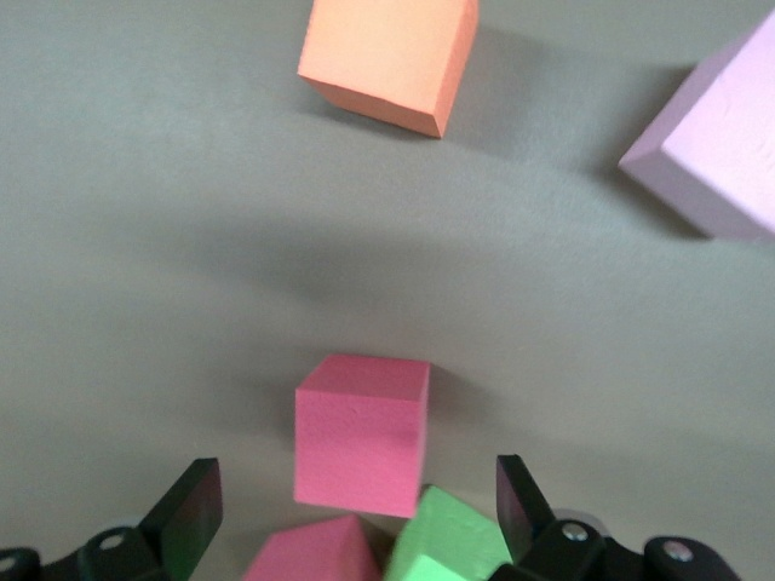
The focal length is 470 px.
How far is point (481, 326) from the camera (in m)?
0.26
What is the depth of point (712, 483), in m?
0.25
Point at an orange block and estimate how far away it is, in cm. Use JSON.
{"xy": [385, 59], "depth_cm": 18.9}
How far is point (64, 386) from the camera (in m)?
0.31
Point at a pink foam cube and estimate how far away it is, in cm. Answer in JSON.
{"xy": [361, 406], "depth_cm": 20.8}
